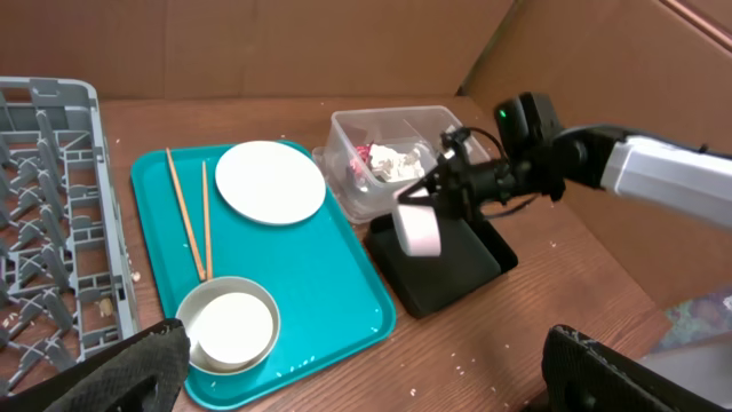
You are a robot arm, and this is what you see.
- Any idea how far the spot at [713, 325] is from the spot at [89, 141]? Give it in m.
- 1.261 metres
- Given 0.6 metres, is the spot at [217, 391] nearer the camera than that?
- Yes
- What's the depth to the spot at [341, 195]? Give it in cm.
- 69.8 centimetres
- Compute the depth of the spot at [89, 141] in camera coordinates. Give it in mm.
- 562 millimetres
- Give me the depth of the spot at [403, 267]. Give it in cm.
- 65.1 centimetres
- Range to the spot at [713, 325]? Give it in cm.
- 80.9 centimetres
